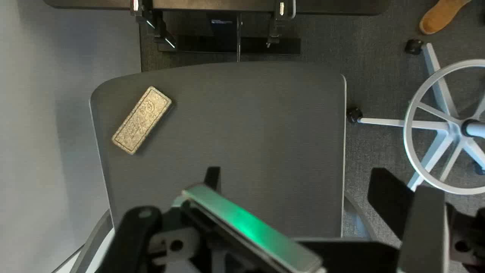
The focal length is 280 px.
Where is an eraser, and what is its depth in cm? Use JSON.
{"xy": [142, 120], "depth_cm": 50.9}
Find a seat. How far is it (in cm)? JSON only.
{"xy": [261, 144], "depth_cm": 53.0}
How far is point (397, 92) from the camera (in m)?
1.206
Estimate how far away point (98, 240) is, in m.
0.558
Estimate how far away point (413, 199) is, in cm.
11.6
